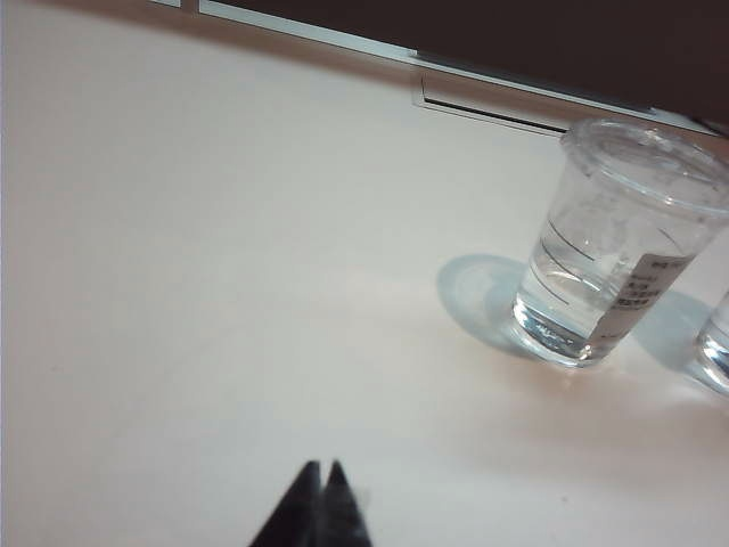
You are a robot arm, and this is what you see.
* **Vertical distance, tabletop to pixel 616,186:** 117 millimetres
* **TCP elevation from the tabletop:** 119 millimetres
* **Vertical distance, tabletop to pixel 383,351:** 0 millimetres
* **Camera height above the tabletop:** 209 millimetres
